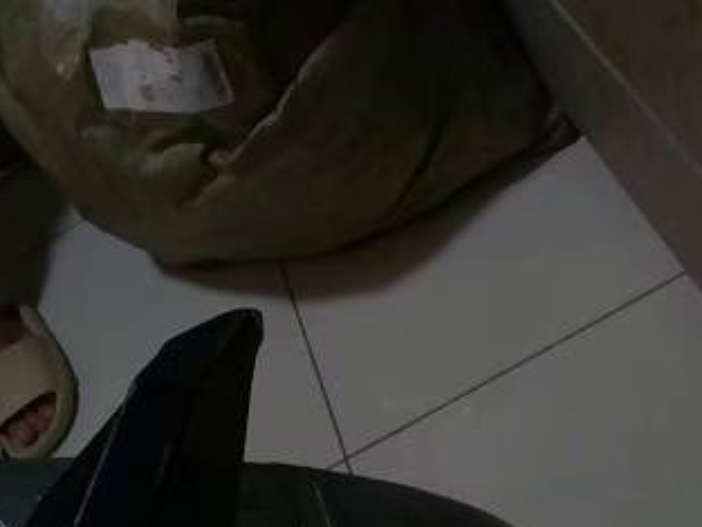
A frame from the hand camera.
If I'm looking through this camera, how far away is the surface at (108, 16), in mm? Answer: Somewhere near 793 millimetres.
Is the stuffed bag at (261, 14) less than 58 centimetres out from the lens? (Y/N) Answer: N
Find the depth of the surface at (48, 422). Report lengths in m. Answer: Roughly 1.103 metres.
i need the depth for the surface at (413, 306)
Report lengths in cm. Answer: I'd say 93.5 centimetres.
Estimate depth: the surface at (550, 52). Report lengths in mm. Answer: Looks like 820 millimetres.
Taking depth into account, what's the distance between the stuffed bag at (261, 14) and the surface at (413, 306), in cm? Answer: It comes to 33.2 centimetres.
